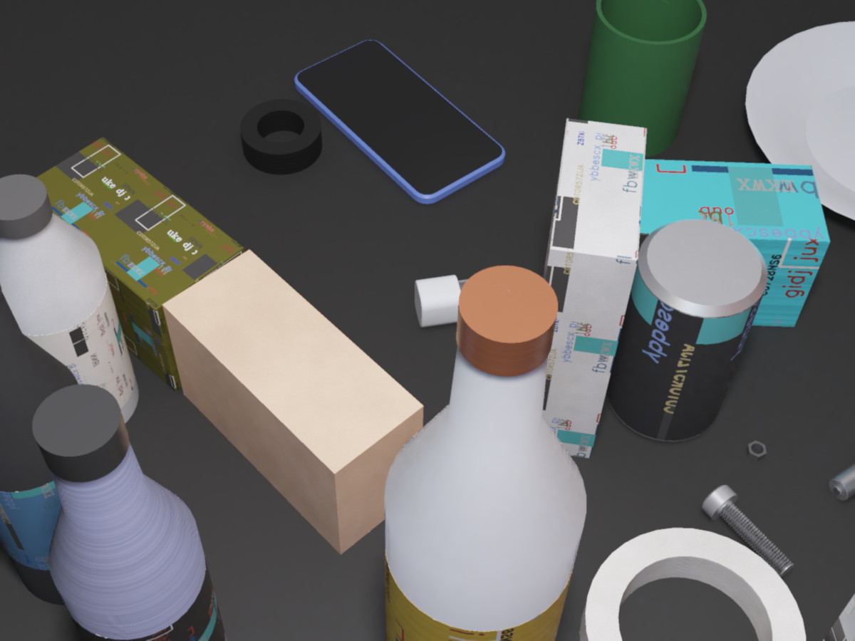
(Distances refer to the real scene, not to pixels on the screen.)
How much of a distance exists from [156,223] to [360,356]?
15.2 centimetres

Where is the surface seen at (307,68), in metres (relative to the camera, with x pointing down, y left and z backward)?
(-0.185, 0.088, -0.885)

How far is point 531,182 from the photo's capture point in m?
0.817

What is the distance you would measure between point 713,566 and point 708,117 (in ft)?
1.203

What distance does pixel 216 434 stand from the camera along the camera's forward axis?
2.254 ft

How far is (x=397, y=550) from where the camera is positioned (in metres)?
0.447

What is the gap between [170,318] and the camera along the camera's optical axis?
640mm

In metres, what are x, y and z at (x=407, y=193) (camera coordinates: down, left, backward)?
(-0.085, 0.013, -0.806)

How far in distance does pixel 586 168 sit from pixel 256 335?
189 mm

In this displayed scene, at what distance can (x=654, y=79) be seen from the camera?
2.555 feet

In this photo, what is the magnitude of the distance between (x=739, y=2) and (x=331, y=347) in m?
0.508

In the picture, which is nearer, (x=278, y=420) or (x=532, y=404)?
(x=532, y=404)

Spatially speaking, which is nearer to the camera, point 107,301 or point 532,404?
point 532,404

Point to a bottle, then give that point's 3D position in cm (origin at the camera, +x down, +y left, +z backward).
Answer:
[120,530], at (7.9, 11.5, -45.1)

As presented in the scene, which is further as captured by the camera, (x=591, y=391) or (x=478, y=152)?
(x=478, y=152)

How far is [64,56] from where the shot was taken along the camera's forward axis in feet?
2.910

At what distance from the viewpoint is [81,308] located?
0.603 meters

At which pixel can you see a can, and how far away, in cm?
(685,327), 60.6 cm

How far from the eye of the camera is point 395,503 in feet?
1.451
